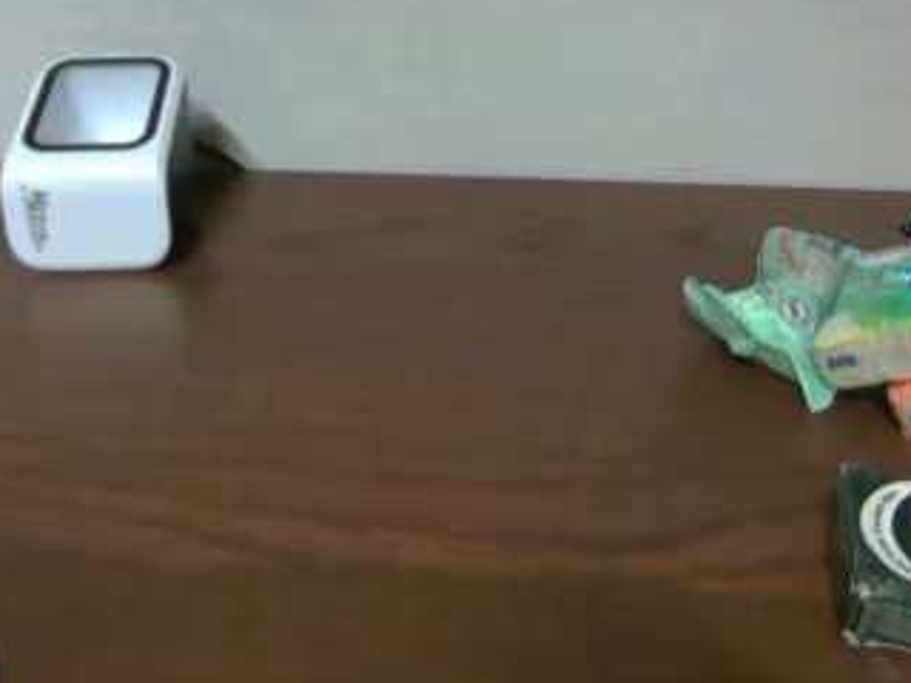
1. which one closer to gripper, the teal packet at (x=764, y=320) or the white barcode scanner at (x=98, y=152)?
teal packet
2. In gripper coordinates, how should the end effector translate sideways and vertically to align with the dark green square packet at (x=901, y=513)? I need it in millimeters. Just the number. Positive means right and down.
[+156, +125]
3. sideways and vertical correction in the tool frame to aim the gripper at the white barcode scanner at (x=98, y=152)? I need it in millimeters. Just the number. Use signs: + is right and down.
[-183, +56]
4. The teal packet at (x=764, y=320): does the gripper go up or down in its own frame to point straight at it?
down
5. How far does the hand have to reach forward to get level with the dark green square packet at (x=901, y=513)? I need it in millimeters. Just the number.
187
